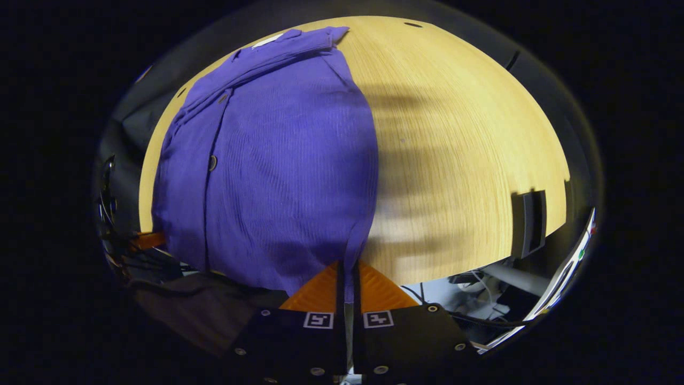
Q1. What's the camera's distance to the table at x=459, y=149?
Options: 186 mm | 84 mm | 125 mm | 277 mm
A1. 125 mm

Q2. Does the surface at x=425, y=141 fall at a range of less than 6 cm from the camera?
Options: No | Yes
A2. No

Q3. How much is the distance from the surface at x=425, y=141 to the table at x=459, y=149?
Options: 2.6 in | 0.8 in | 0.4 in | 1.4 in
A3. 1.4 in

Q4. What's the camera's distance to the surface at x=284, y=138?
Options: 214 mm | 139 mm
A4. 139 mm

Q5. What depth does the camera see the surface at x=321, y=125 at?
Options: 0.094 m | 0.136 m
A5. 0.136 m

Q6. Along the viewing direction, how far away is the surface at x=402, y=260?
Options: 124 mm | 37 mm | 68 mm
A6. 124 mm

